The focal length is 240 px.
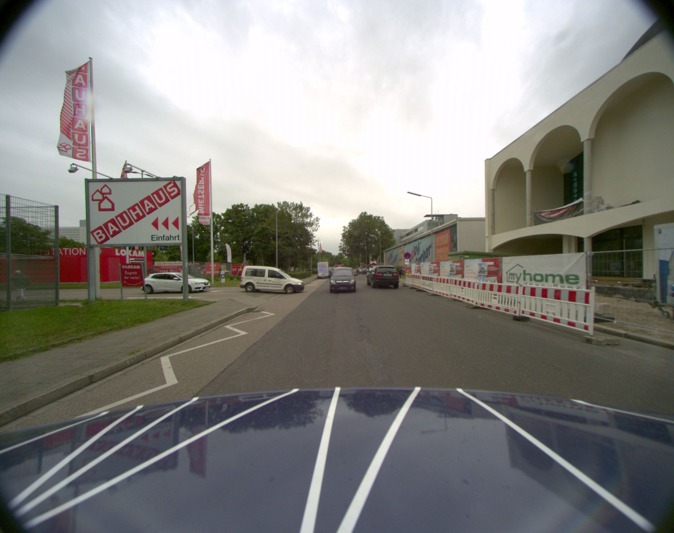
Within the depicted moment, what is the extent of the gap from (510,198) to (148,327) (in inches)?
1098

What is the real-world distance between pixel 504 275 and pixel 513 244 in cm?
1564

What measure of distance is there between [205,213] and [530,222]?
89.6 ft

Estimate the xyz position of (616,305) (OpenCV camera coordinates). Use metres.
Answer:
(11.25, 1.47, 9.56)

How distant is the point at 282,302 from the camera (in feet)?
41.1

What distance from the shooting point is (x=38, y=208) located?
8883mm

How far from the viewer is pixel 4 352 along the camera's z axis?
4.74 m

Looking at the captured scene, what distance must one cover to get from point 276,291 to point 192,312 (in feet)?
21.7

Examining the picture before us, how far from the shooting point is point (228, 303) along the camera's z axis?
11947mm

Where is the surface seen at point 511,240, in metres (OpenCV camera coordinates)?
(14.55, -2.40, 19.83)

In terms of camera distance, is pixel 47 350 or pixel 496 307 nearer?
pixel 47 350

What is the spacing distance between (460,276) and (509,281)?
4312 mm

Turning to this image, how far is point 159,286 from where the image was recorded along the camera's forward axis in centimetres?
1598

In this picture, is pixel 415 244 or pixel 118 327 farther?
pixel 415 244

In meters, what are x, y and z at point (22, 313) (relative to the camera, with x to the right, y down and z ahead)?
(-11.28, 1.58, 8.45)

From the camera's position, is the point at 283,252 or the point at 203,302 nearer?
the point at 203,302

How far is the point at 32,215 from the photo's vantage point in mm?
9171

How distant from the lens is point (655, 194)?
11988 millimetres

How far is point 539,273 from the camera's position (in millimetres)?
8314

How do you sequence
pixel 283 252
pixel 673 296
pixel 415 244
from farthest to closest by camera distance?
1. pixel 283 252
2. pixel 415 244
3. pixel 673 296

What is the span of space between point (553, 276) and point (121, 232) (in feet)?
54.8

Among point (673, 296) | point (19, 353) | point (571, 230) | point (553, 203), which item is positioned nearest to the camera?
point (19, 353)

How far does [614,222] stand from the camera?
12.4 m
